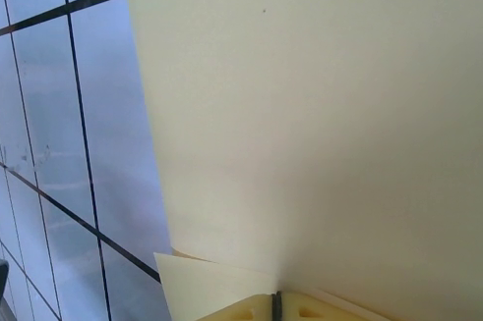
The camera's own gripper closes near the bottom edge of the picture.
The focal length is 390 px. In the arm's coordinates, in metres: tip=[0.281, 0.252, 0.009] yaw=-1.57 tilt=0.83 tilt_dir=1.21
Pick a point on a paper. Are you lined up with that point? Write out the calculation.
Paper: pixel (363, 96)
Where the gripper would land if it went straight down: (286, 310)
Gap right in the image ≈ 0.022 m
Gap up in the image ≈ 0.051 m
Image right, in the arm's axes = (cos(yaw), sin(yaw)) = (cos(-1.57), sin(-1.57)) = (0.001, -1.000)
Image up, in the arm's axes = (-sin(yaw), cos(yaw)) = (1.000, 0.001)
Move = gap right × image right + gap up × image up = 0.022 × (0.001, -1.000) + 0.051 × (1.000, 0.001) = (0.051, -0.022) m
Goal = tip + move = (0.281, 0.252) + (0.051, -0.022) = (0.332, 0.230) m
Distance to move = √(0.051² + (-0.022)²) = 0.056 m
Lined up (within 0.02 m)? 0.056 ≥ 0.02, so no
